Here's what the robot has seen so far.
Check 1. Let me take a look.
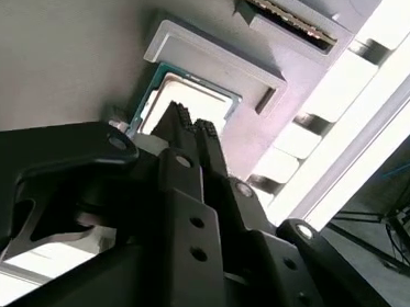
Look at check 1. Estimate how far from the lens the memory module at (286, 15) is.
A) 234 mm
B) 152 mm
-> B
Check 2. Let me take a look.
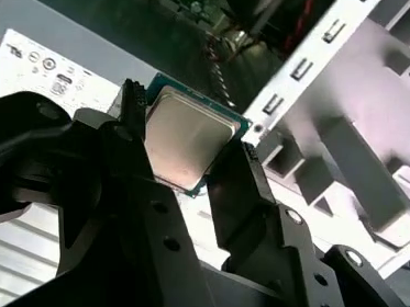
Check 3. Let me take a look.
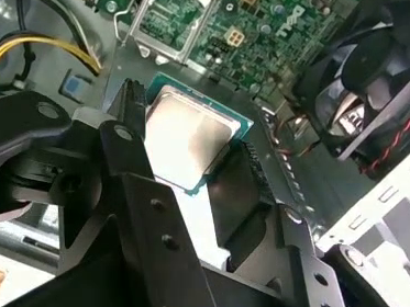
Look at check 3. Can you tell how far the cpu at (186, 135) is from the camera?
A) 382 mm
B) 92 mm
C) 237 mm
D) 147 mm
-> D
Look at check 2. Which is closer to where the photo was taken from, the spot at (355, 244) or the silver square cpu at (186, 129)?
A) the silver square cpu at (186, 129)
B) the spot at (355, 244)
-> A
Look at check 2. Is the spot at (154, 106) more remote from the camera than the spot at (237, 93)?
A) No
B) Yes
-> A
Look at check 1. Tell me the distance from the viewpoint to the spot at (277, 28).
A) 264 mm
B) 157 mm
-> B
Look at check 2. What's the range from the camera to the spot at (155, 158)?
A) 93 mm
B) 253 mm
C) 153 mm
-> C
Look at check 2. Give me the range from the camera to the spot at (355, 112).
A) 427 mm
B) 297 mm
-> A
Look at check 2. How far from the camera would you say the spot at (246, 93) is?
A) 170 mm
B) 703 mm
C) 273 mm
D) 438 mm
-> C
